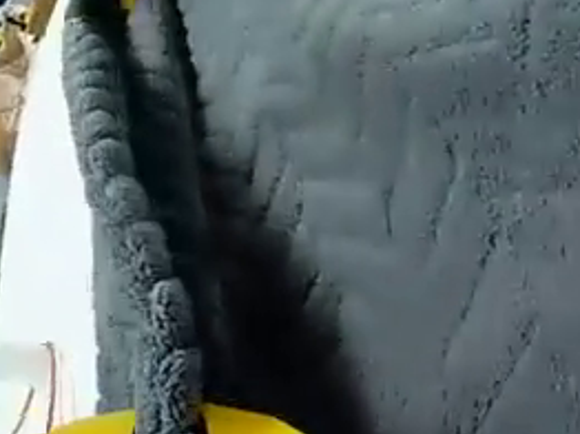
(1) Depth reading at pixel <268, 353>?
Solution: approx. 0.139 meters
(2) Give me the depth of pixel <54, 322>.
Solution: approx. 0.404 meters
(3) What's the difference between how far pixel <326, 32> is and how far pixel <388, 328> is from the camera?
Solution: approx. 0.031 meters
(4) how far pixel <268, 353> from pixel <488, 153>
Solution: approx. 0.085 meters
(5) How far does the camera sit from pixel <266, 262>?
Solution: approx. 0.154 meters
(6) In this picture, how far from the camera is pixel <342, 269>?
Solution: approx. 0.129 meters
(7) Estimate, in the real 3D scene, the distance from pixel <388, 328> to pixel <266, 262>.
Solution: approx. 0.054 meters
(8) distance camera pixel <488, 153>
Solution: approx. 0.099 meters
